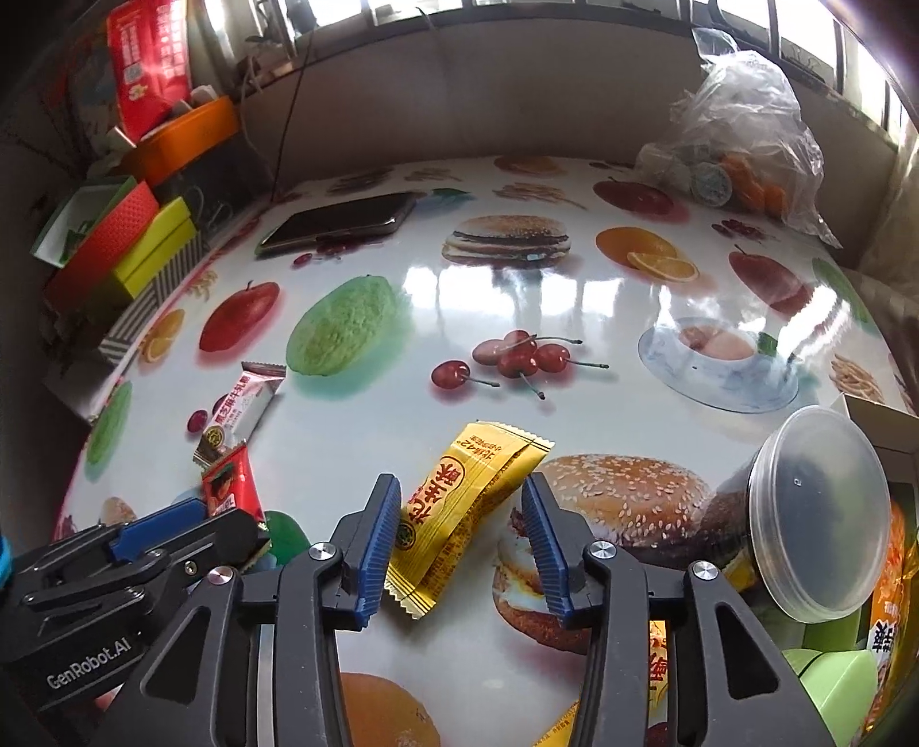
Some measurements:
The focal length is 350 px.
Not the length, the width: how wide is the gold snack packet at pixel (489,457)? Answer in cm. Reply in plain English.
To grasp the gold snack packet at pixel (489,457), the gripper must open about 2.4 cm.
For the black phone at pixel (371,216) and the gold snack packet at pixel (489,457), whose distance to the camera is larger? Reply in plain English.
Between the gold snack packet at pixel (489,457) and the black phone at pixel (371,216), the one that lies farther from the camera is the black phone.
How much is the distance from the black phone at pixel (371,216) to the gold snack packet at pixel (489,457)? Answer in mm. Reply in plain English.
A string stretched from the black phone at pixel (371,216) to the gold snack packet at pixel (489,457) would measure 262 mm.
